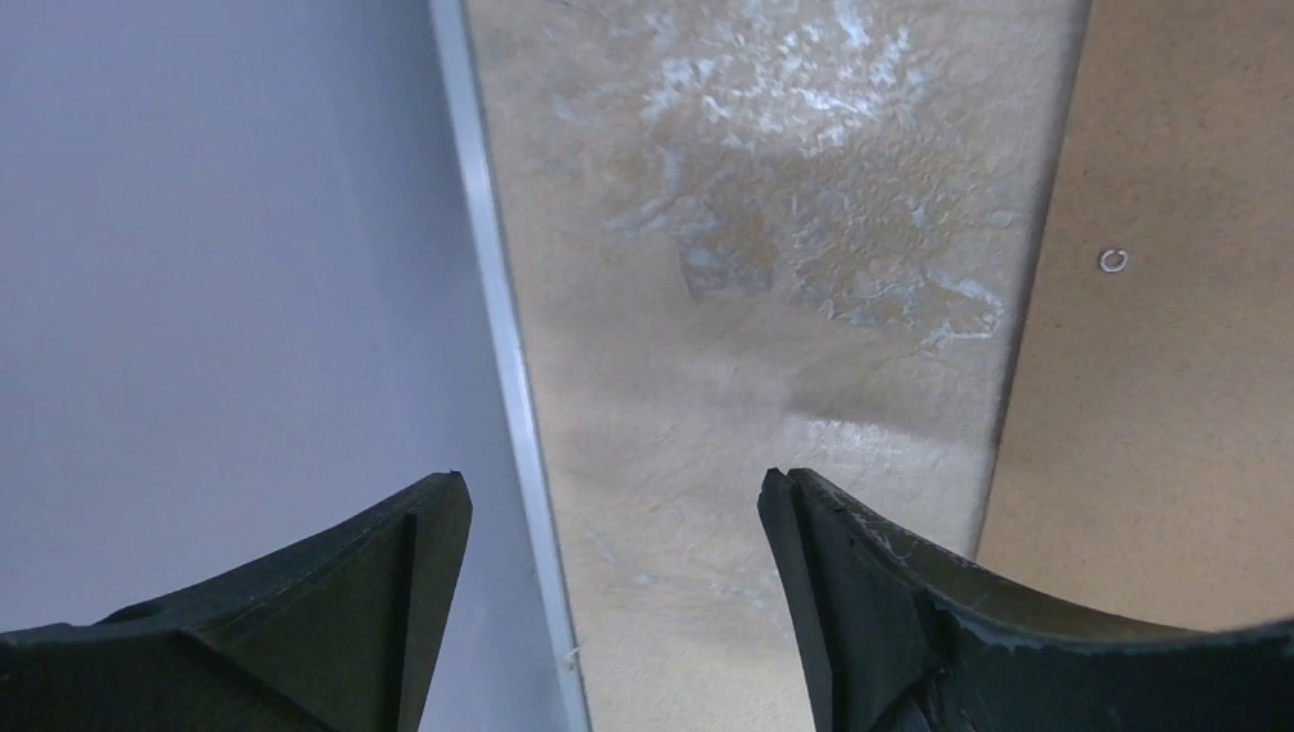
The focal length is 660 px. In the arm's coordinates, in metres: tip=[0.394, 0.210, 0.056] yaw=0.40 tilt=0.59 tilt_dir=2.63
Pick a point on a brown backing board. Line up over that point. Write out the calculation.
Brown backing board: pixel (1139, 522)
Where the gripper would land: (678, 417)
Offset right in the image ≈ 0.111 m
Offset up in the image ≈ -0.007 m
Image right, in the arm's axes = (cos(yaw), sin(yaw)) = (cos(0.40), sin(0.40)) = (0.921, 0.389)
Image up, in the arm's axes = (-sin(yaw), cos(yaw)) = (-0.389, 0.921)
Move = offset right * image right + offset up * image up = 0.111 * (0.921, 0.389) + (-0.007) * (-0.389, 0.921) = (0.105, 0.037) m
Goal = tip + move = (0.394, 0.210) + (0.105, 0.037) = (0.499, 0.247) m
Length of the move = sqrt(0.105^2 + 0.037^2) = 0.111 m
Lined up before moving (within 0.02 m)? 0.111 >= 0.02, so no
